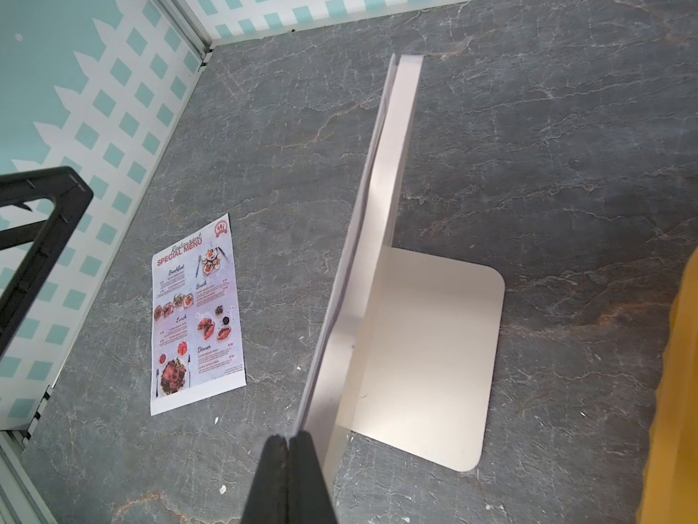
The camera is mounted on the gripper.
Distance of pixel 621,278 from the lens? [mm] Just the number. 287
Depth-wise, which is further back, pixel 607,250 or pixel 43,106? pixel 43,106
the depth at pixel 180,341? [mm] Just the number. 394
Okay, pixel 265,90 versus pixel 309,519: which one's closer to the camera? pixel 309,519
